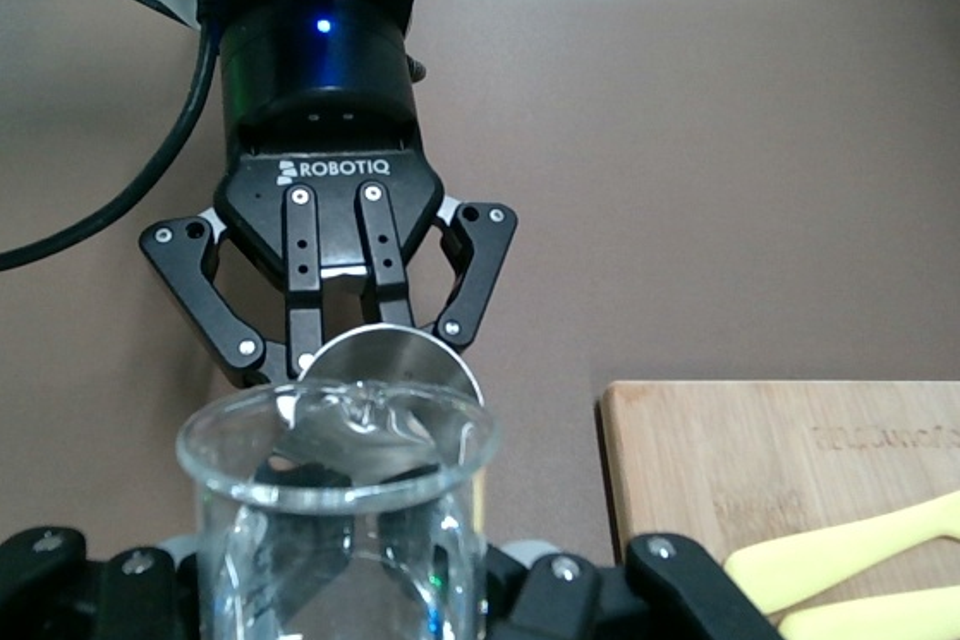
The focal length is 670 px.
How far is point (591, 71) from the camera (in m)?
0.415
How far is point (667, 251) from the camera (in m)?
0.346
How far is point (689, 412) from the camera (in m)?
0.281
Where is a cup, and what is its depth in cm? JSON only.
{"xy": [344, 546], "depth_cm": 10.6}
